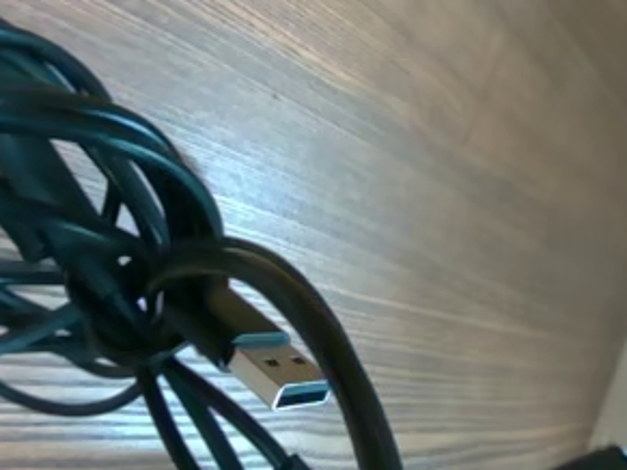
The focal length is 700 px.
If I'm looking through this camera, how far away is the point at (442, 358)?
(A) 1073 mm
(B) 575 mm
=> B
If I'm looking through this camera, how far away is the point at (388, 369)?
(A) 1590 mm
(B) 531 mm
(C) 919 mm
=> B
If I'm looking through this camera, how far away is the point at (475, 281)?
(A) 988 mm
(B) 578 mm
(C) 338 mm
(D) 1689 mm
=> B
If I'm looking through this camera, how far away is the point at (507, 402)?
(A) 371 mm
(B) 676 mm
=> B
